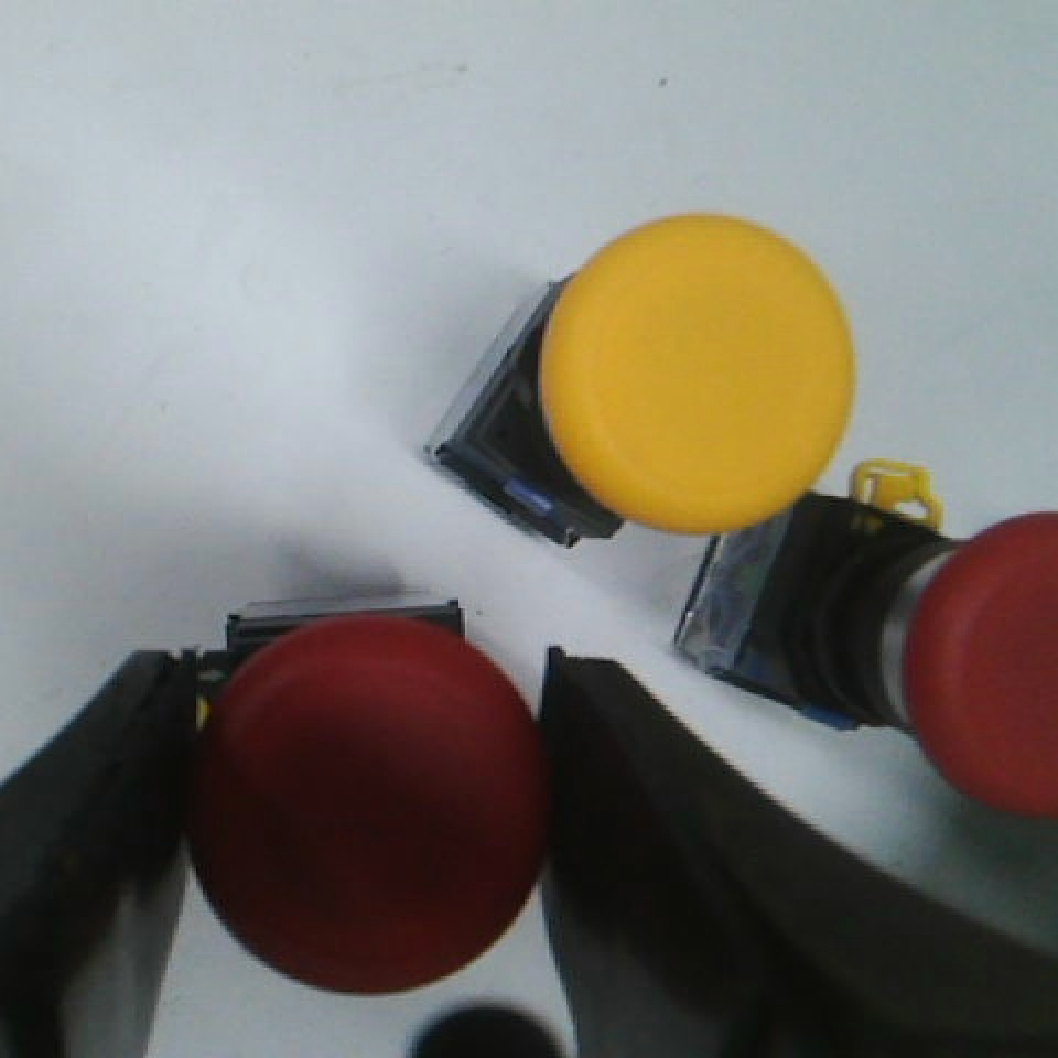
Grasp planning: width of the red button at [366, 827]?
3.6 cm
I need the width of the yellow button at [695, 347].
3.7 cm
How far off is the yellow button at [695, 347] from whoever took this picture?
12.7 cm
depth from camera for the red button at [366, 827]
10.8 cm
